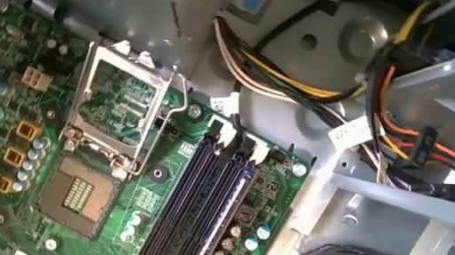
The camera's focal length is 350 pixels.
(1) Taking x as the pixel column, increasing rightward, which object would argmax over x return: the open processor socket at (81,195) or the ram at (230,204)?
(A) the open processor socket
(B) the ram
Solution: B
(2) Is it accurate to tell a viewer of this photo that the open processor socket at (81,195) sits on the right side of the ram at (230,204)?
(A) no
(B) yes
Solution: A
